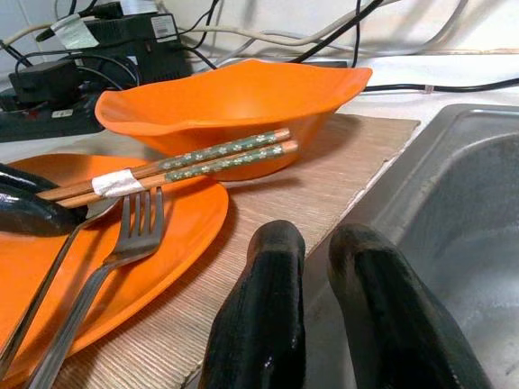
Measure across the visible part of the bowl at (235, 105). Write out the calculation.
Actual span: about 16.5 cm
Opposite edges: (95, 114), (349, 99)
Span in pixels = sqrt((349 - 95)^2 + (114 - 99)^2) = 254 px
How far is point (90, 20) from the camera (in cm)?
53.9
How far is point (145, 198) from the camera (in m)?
0.204
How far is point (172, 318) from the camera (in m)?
0.140
